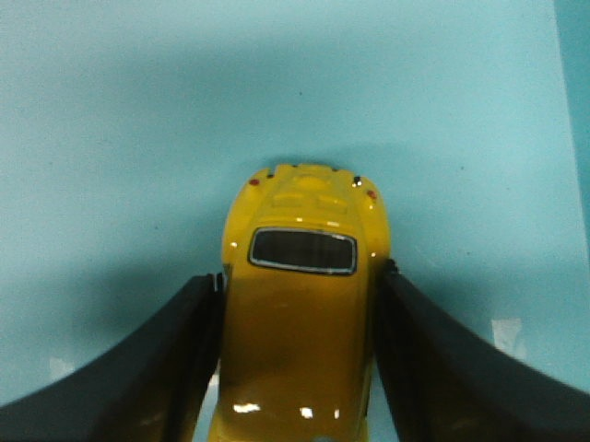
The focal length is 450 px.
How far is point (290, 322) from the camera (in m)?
0.11
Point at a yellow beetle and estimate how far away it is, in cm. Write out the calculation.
Pixel: (306, 248)
Edges: (227, 300), (371, 310)
Apparent size = sqrt((371 - 227)^2 + (310 - 300)^2) = 144 px
Real size ≈ 3.7 cm
Distance = focal length * real size / apparent size = 450 * 3.7 / 144 = 11.6 cm
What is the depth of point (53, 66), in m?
0.16
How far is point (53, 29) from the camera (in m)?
0.16
